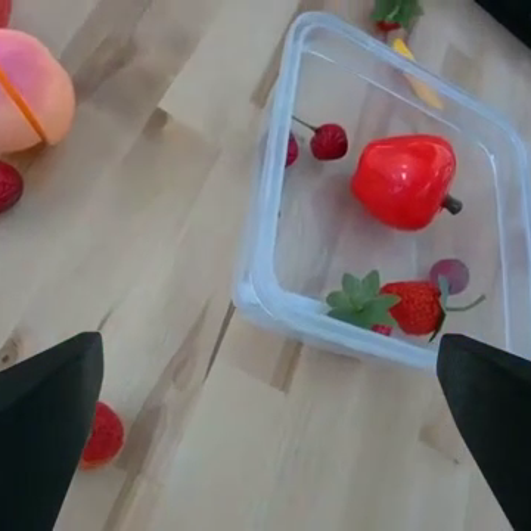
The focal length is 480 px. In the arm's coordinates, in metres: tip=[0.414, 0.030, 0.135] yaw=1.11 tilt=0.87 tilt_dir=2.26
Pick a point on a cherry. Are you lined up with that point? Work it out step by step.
Cherry: at (328, 140)
Going straight down, the gripper lands at: (133, 418)
Error right in the picture ≈ 0.097 m
Error up in the picture ≈ 0.161 m
Picture right, in the arm's axes = (cos(yaw), sin(yaw)) = (cos(1.11), sin(1.11)) = (0.445, 0.896)
Picture up, in the arm's axes = (-sin(yaw), cos(yaw)) = (-0.896, 0.445)
Move = error right · picture right + error up · picture up = 0.097 · (0.445, 0.896) + 0.161 · (-0.896, 0.445) = (-0.101, 0.159) m
New position = tip + move = (0.414, 0.030) + (-0.101, 0.159) = (0.313, 0.189) m
Distance to move = √((-0.101)² + 0.159²) = 0.188 m
Lined up (within 0.02 m)? 0.188 ≥ 0.02, so no
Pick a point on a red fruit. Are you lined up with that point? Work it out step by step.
Red fruit: at (403, 182)
Going straight down, the gripper lands at: (133, 418)
Error right in the picture ≈ 0.131 m
Error up in the picture ≈ 0.128 m
Picture right, in the arm's axes = (cos(yaw), sin(yaw)) = (cos(1.11), sin(1.11)) = (0.445, 0.896)
Picture up, in the arm's axes = (-sin(yaw), cos(yaw)) = (-0.896, 0.445)
Move = error right · picture right + error up · picture up = 0.131 · (0.445, 0.896) + 0.128 · (-0.896, 0.445) = (-0.056, 0.174) m
New position = tip + move = (0.414, 0.030) + (-0.056, 0.174) = (0.358, 0.204) m
Distance to move = √((-0.056)² + 0.174²) = 0.183 m
Lined up (within 0.02 m)? 0.183 ≥ 0.02, so no
